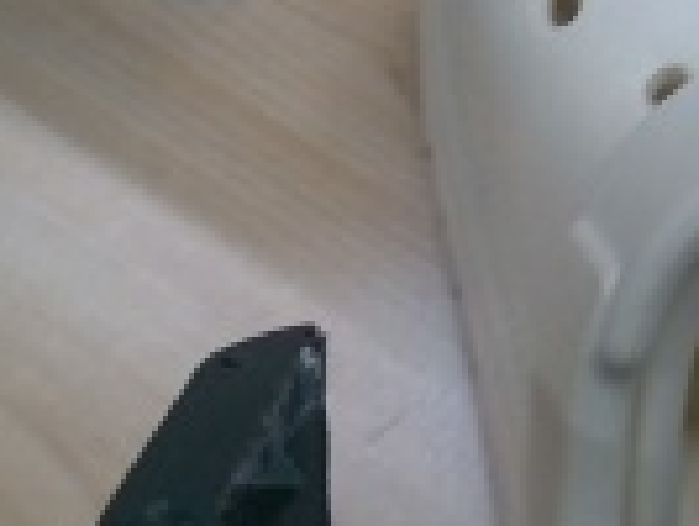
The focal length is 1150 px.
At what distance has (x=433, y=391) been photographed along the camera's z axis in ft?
0.679

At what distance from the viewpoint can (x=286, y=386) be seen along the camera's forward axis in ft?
0.300

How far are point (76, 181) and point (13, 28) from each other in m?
0.041

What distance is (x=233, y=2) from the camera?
0.249 m

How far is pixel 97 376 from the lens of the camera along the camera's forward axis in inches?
8.54

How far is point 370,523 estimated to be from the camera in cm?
19.8

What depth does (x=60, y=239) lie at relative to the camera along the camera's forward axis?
0.755 feet

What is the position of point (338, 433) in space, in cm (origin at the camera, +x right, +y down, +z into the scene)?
(-0.2, 3.1, 20.6)

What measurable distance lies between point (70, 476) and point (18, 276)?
0.042 metres

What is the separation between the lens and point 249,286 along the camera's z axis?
0.220 m

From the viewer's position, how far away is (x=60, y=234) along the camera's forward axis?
23.1 cm

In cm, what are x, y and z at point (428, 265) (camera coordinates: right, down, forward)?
(1.5, 0.1, 21.7)

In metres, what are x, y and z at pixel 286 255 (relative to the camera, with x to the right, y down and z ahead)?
(-0.011, -0.001, 0.222)

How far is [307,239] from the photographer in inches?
8.78

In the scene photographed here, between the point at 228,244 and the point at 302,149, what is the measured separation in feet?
0.080
